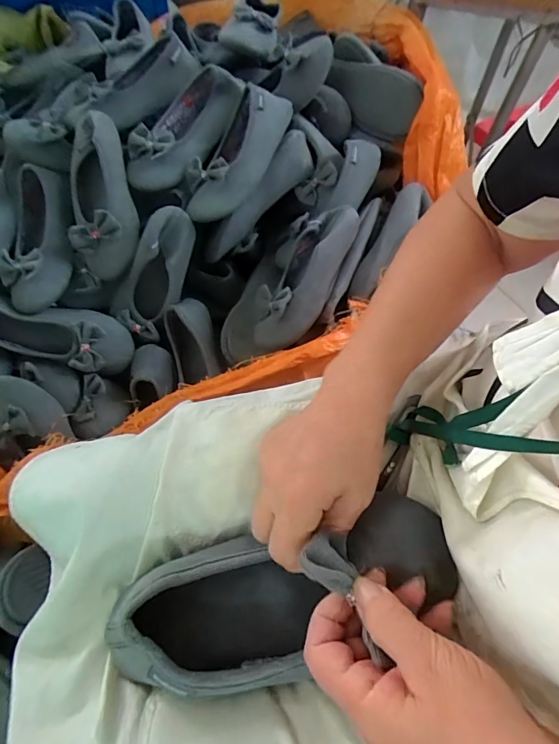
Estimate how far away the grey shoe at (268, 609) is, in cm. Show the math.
Edges: (113, 662), (450, 552)
Physical size across the line of sight ≈ 22.8 cm
Size in the image = √((450 - 113)² + (662 - 552)²) = 354 px
Focal length ≈ 440 px
Distance from the camera = focal length × physical size / size in the image = 440 × 22.8 / 354 = 28.3 cm
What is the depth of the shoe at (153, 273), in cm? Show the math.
Edges: (185, 212), (131, 332)
Physical size across the line of sight ≈ 20.0 cm
Size in the image = √((185 - 131)² + (332 - 212)²) = 132 px
Distance from the camera = focal length × physical size / size in the image = 440 × 20.0 / 132 = 66.7 cm
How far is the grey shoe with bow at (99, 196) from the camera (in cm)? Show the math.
Edges: (108, 115), (102, 282)
Physical size across the line of sight ≈ 24.8 cm
Size in the image = √((108 - 102)² + (282 - 115)²) = 167 px
Distance from the camera = focal length × physical size / size in the image = 440 × 24.8 / 167 = 65.3 cm
